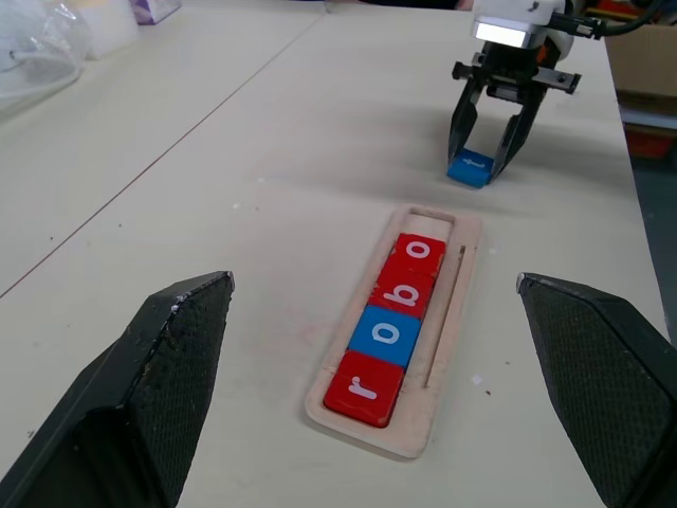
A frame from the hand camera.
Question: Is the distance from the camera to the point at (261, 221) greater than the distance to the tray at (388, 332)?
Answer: yes

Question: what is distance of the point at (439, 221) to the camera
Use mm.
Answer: 286 millimeters

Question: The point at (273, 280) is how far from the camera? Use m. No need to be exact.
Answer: 0.24 meters

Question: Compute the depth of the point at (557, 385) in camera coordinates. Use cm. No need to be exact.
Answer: 8 centimeters

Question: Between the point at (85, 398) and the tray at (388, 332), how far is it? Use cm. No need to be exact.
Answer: 17 centimeters

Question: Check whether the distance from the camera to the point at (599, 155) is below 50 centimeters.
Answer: yes

